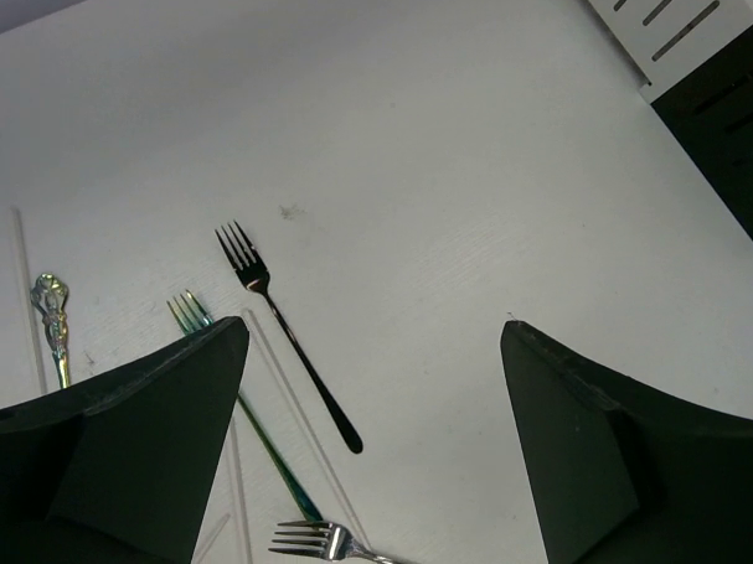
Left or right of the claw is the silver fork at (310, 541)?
left

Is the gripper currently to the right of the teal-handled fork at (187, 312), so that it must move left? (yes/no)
Yes.

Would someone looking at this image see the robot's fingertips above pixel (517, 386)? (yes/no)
Yes.

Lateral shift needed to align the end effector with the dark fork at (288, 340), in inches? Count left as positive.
3.2

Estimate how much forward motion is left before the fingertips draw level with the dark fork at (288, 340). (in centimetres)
12.8

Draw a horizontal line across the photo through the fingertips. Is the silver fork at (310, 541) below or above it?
Below.

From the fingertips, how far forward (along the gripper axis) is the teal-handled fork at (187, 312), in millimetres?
139

